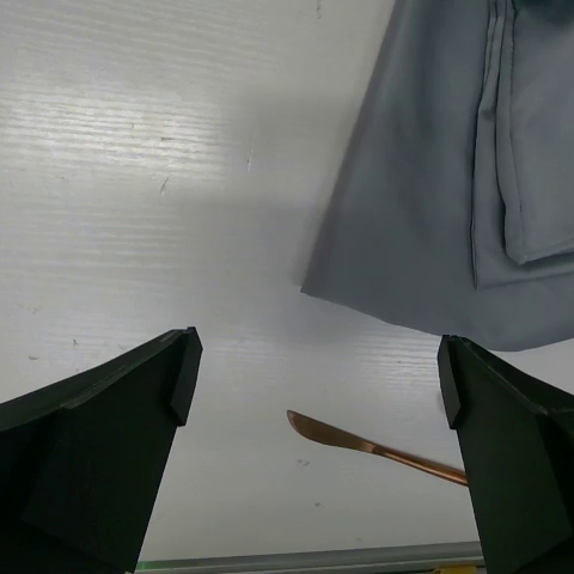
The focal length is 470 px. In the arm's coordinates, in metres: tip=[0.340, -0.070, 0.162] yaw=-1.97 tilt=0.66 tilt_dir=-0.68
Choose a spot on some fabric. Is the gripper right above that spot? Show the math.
Fabric: at (524, 200)
Where the gripper would land: (276, 258)
Offset right in the picture ≈ 0.157 m
Offset up in the picture ≈ 0.036 m
Picture right, in the arm's axes = (cos(yaw), sin(yaw)) = (cos(-1.97), sin(-1.97)) = (-0.389, -0.921)
Picture up, in the arm's axes = (-sin(yaw), cos(yaw)) = (0.921, -0.389)
Move = offset right × picture right + offset up × picture up = 0.157 × (-0.389, -0.921) + 0.036 × (0.921, -0.389) = (-0.028, -0.159) m
Target = tip + move = (0.340, -0.070) + (-0.028, -0.159) = (0.312, -0.229) m
Length of the move = √((-0.028)² + (-0.159)²) = 0.161 m
Lined up (within 0.02 m)? 0.161 ≥ 0.02, so no
